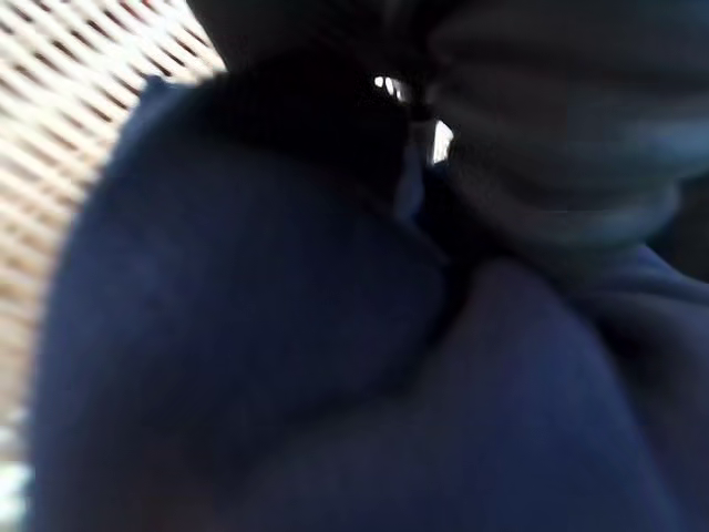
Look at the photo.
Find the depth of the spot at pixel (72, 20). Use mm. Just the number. 97
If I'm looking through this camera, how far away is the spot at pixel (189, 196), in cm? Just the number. 6
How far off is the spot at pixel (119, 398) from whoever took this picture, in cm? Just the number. 5
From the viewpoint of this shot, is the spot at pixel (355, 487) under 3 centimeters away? no
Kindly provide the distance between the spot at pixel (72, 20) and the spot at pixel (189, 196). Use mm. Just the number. 86
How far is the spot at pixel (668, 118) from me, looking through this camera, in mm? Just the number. 42
